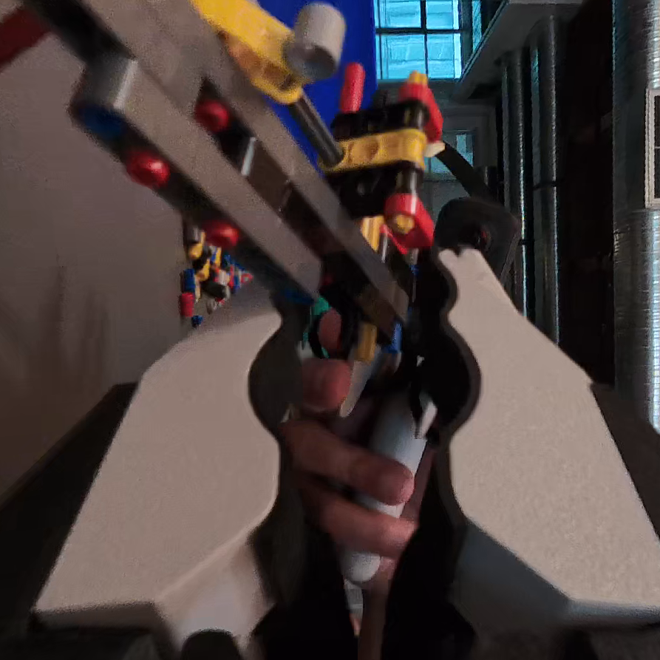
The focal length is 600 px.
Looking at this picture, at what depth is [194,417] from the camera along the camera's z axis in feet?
0.29

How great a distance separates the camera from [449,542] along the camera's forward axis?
0.234 ft

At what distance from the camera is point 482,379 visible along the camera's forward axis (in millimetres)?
94

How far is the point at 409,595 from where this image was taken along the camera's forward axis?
0.09 metres

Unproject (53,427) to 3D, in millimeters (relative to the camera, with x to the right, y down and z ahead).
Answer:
(-66, 24, 149)

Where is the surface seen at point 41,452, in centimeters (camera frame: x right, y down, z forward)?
(-6.6, 2.8, 14.3)

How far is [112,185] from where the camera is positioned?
0.637ft

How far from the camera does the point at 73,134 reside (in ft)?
0.55

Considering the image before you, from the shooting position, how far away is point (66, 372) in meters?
0.16

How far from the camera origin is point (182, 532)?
0.239ft

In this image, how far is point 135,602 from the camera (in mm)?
65

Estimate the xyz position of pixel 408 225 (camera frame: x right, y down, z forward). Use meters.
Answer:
(0.017, -0.021, 0.122)
